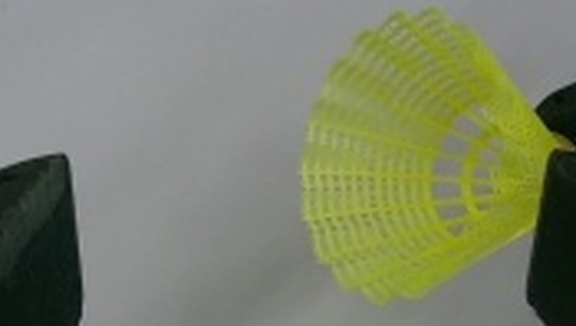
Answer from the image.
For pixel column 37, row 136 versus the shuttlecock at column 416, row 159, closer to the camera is the shuttlecock at column 416, row 159.
